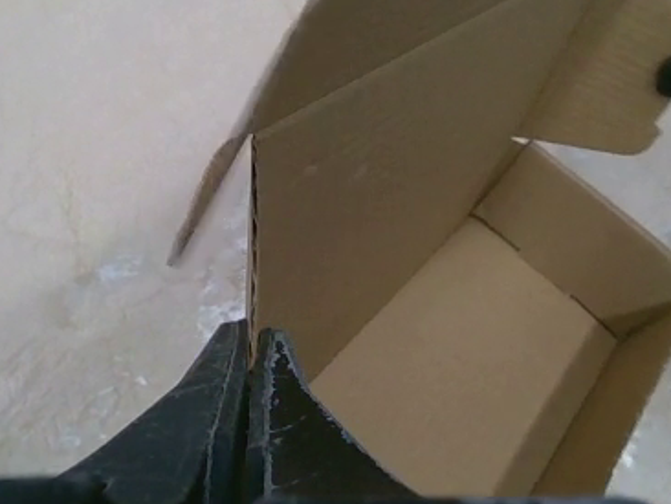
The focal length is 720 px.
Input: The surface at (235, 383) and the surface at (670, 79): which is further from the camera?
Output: the surface at (670, 79)
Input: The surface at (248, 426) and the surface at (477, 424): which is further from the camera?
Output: the surface at (477, 424)
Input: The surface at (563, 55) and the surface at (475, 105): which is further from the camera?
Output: the surface at (563, 55)
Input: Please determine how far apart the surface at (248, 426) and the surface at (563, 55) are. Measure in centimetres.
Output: 21.5 cm
